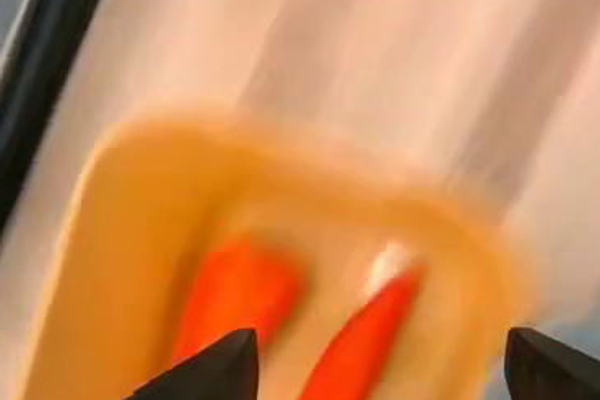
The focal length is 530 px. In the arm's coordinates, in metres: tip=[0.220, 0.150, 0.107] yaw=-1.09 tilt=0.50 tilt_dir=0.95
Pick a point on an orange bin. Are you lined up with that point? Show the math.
Orange bin: pixel (101, 275)
Going straight down, the gripper lands at: (425, 335)
Error right in the picture ≈ -0.108 m
Error up in the picture ≈ 0.022 m
Picture right, in the arm's axes = (cos(yaw), sin(yaw)) = (cos(-1.09), sin(-1.09)) = (0.462, -0.887)
Picture up, in the arm's axes = (-sin(yaw), cos(yaw)) = (0.887, 0.462)
Move = error right × picture right + error up × picture up = -0.108 × (0.462, -0.887) + 0.022 × (0.887, 0.462) = (-0.030, 0.106) m
Target = tip + move = (0.220, 0.150) + (-0.030, 0.106) = (0.190, 0.256) m
Length of the move = √((-0.030)² + 0.106²) = 0.110 m
Lined up (within 0.02 m)? 0.110 ≥ 0.02, so no
